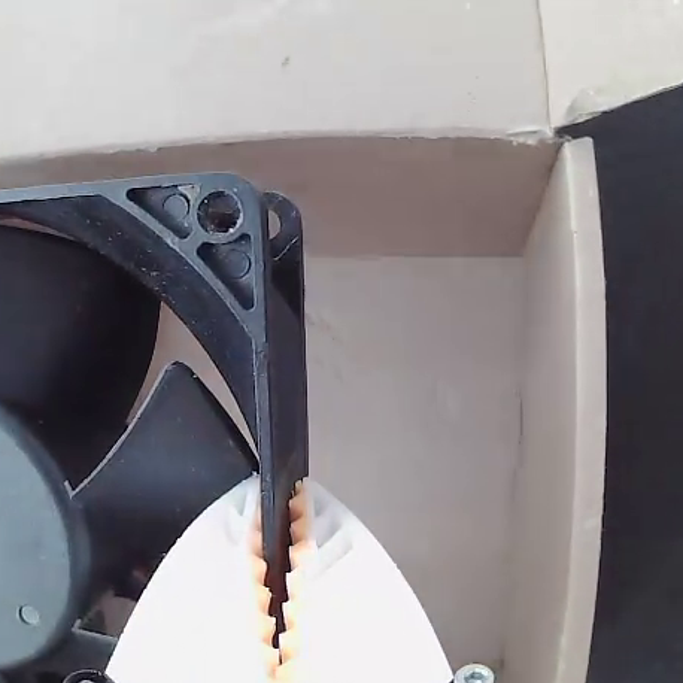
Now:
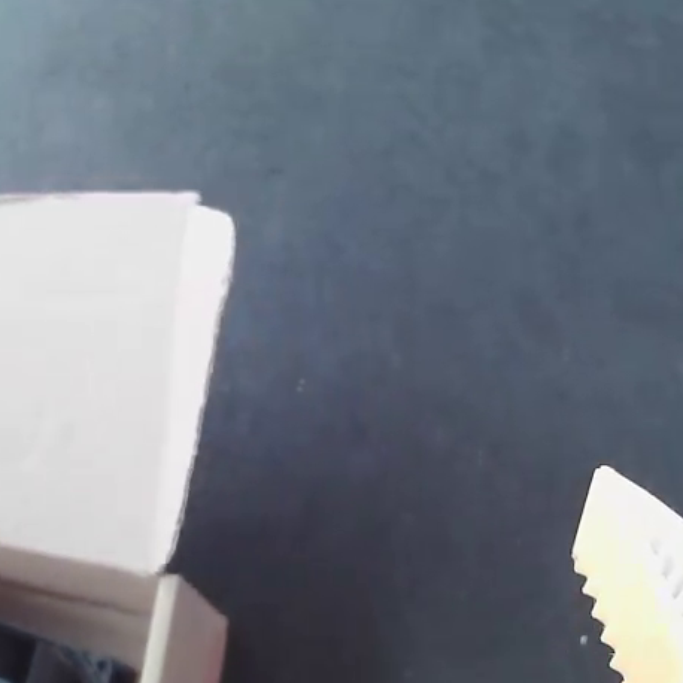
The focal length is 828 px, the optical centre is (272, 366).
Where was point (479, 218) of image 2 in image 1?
out of view
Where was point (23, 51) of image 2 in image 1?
out of view
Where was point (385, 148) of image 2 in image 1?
out of view
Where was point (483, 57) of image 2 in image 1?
out of view
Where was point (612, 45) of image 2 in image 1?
out of view
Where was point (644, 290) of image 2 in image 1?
out of view
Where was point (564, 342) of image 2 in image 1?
out of view
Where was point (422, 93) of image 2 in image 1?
out of view
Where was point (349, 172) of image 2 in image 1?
out of view
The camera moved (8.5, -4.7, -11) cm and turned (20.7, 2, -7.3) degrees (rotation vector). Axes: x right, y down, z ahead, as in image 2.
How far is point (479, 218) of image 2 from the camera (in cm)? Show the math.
Same point in image 1: out of view, so can't triangulate
Depth by eye ~ 41.7 cm
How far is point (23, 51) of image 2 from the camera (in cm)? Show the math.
Same point in image 1: out of view, so can't triangulate
Depth by eye ~ 55.9 cm
